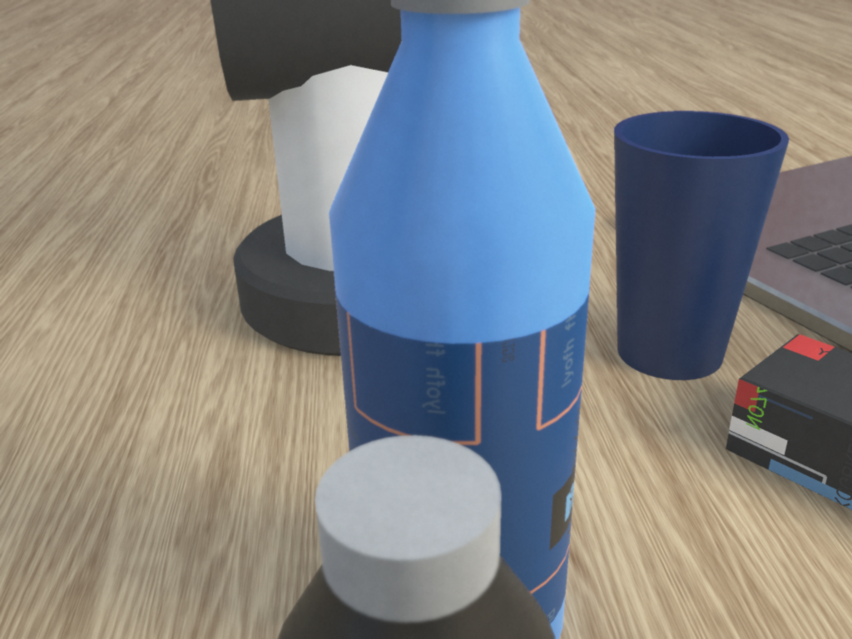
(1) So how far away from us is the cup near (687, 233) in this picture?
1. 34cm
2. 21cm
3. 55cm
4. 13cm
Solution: 1
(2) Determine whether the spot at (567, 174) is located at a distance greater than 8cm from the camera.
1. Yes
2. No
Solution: 1
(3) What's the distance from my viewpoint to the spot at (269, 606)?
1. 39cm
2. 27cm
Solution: 2
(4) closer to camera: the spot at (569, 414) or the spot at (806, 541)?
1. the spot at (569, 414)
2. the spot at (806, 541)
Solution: 1
